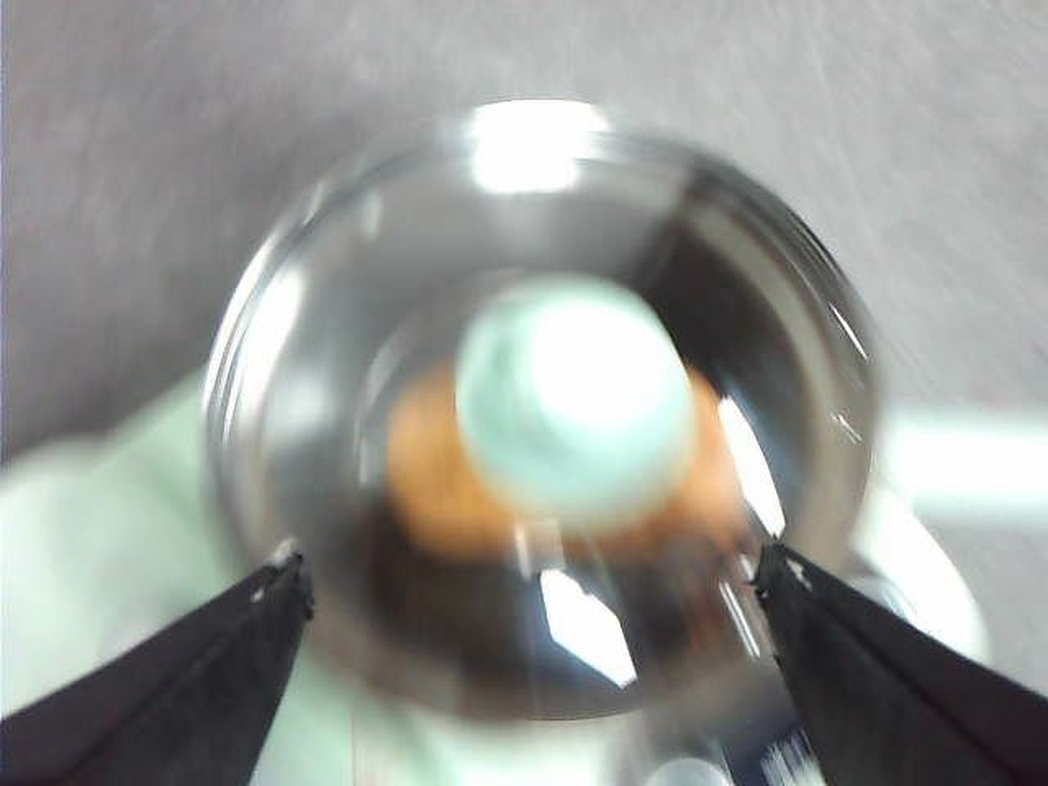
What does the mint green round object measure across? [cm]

Best guess: 4.5 centimeters.

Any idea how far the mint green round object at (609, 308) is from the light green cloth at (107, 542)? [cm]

Looks like 16.2 centimeters.

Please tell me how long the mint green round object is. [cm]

It comes to about 7.0 centimeters.

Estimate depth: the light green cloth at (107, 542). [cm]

20.7 centimeters or so.

